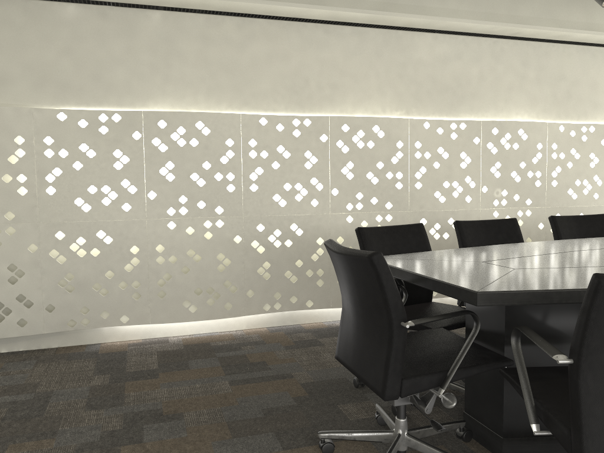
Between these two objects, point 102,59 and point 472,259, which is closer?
point 472,259

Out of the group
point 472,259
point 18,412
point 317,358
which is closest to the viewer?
point 472,259

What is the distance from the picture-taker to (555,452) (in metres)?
1.79

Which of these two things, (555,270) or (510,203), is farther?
(510,203)

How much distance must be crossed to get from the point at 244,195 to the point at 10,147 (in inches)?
53.3

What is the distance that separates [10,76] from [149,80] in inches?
29.9

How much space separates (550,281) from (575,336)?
40cm

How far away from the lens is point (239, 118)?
10.9 feet

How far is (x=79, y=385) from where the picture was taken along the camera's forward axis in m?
2.53

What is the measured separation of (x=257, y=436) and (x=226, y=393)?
46 centimetres

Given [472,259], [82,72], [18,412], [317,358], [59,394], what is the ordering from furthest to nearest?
1. [82,72]
2. [317,358]
3. [59,394]
4. [18,412]
5. [472,259]

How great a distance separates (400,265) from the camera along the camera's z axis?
74.9 inches

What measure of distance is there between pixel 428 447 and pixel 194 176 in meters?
2.20

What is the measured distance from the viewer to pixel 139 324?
10.6 ft

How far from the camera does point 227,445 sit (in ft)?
6.31

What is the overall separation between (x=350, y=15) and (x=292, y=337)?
207 centimetres

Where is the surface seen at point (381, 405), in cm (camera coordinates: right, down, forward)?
(34, 77, 225)

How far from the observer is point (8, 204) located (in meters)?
2.97

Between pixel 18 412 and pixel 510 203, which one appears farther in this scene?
pixel 510 203

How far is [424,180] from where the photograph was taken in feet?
12.2

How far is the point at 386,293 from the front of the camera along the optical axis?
1520 mm

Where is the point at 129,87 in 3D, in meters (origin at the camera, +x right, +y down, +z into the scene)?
(-1.04, -0.84, 3.16)

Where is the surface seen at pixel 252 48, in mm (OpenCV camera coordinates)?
(-317, -1145, 3367)
